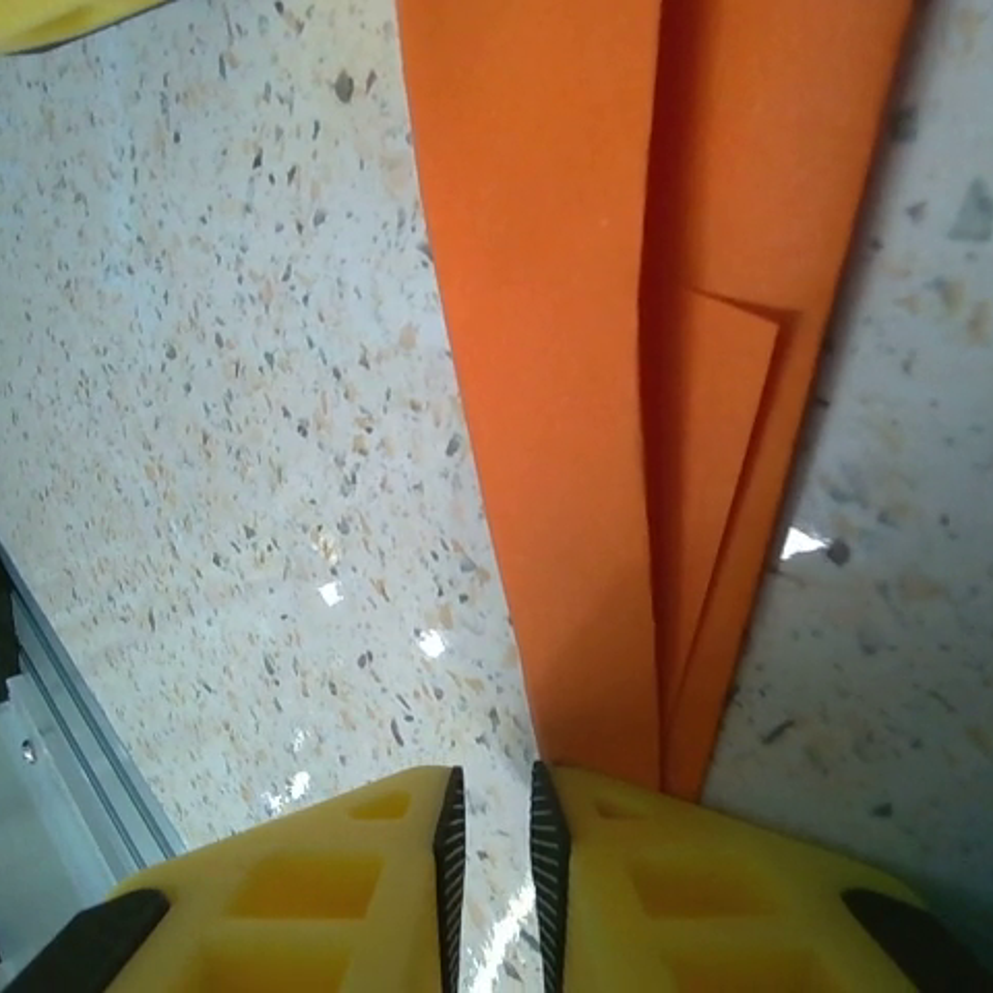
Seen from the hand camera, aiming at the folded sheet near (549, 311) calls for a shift up.
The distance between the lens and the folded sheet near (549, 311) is 8cm.
